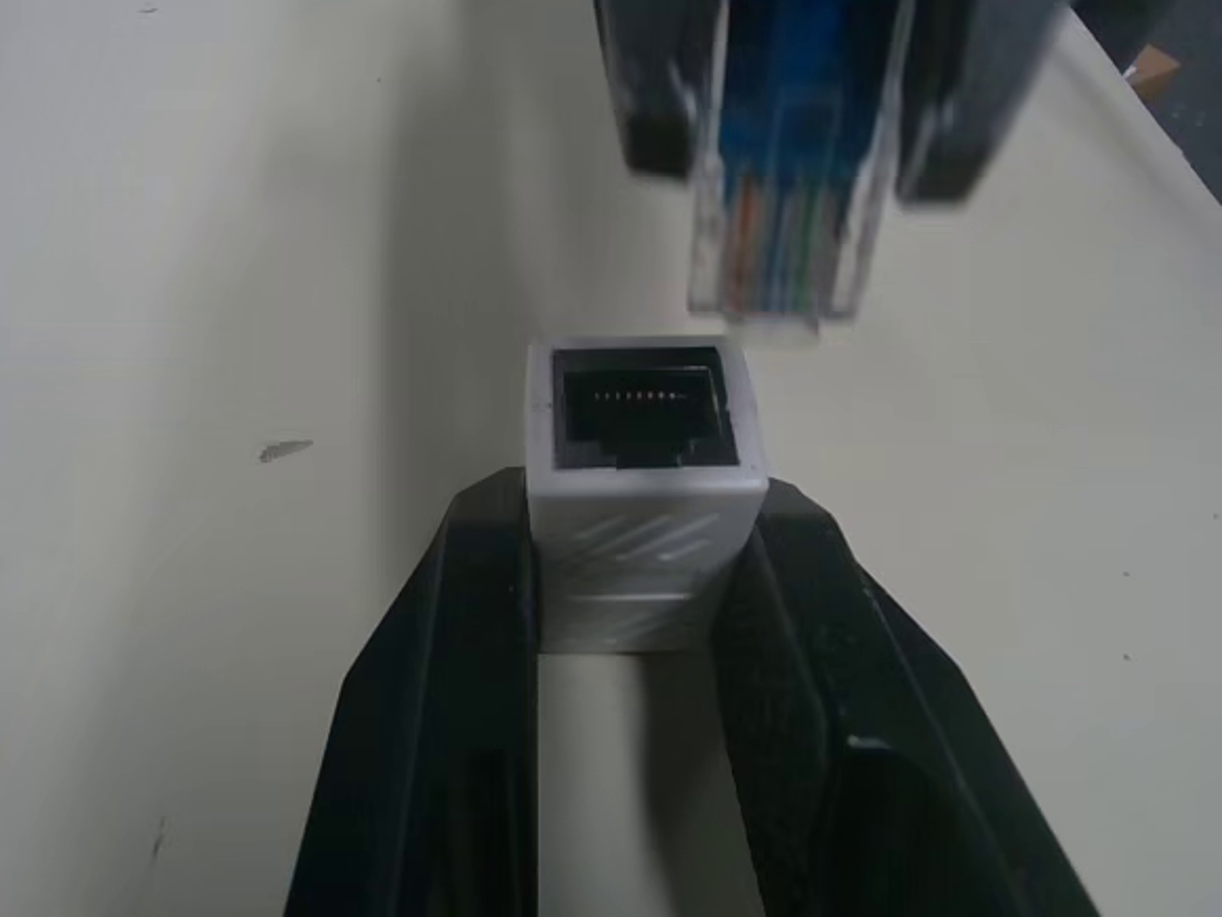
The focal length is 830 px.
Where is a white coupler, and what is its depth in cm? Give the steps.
Location: (642, 484)
Edges: (529, 498), (766, 491)
Size in the image = √((766 − 529)² + (498 − 491)²) = 237 px
Real size ≈ 2.0 cm
Depth = focal length × real size ÷ size in the image = 830 × 2.0 ÷ 237 = 7.0 cm
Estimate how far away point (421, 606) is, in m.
0.07
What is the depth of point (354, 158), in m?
0.15
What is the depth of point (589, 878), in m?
0.08
